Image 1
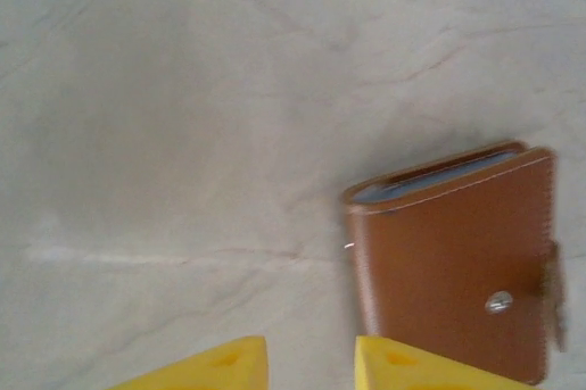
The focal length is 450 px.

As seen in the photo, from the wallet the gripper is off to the left.
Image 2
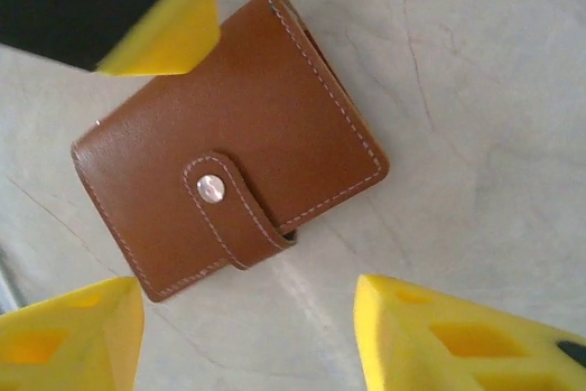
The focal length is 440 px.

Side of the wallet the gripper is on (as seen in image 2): right
